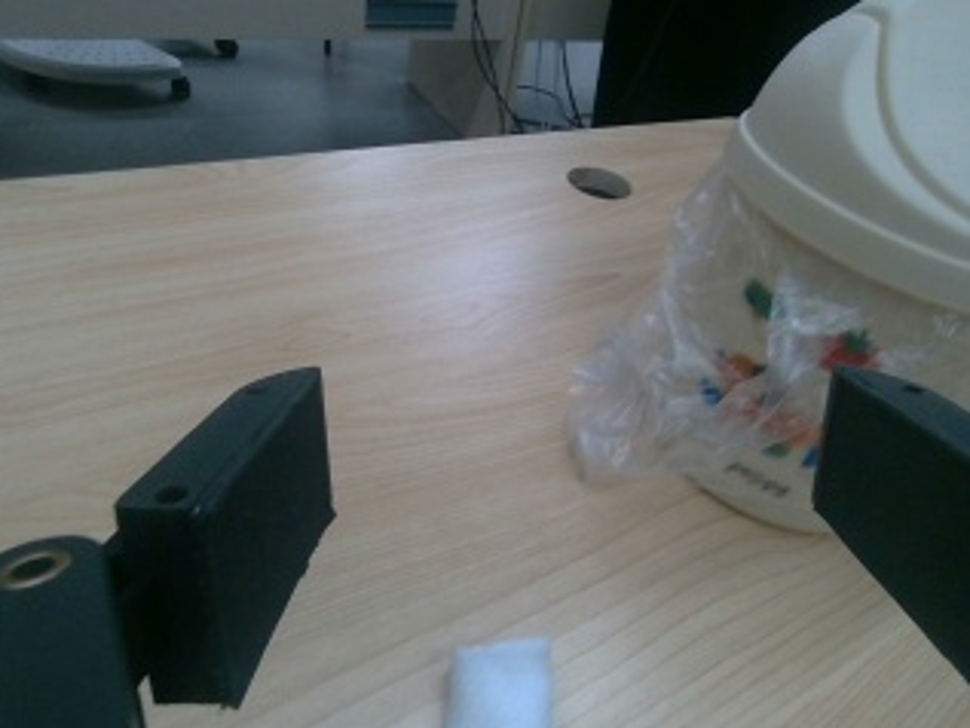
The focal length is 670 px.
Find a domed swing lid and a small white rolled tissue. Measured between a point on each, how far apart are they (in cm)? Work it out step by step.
Domed swing lid: pixel (928, 200), depth ≈ 18.8 cm
Small white rolled tissue: pixel (500, 692), depth ≈ 20.0 cm
Offset in the image plane ≈ 19.0 cm
Depth offset = 20.0 - 18.8 = 1.2 cm
Straight-line distance = sqrt(offset in the image plane^2 + depth offset^2) = sqrt(19.0^2 + 1.2^2) = 19.0 cm
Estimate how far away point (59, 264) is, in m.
0.33
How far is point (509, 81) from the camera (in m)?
1.69
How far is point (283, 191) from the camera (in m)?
0.41
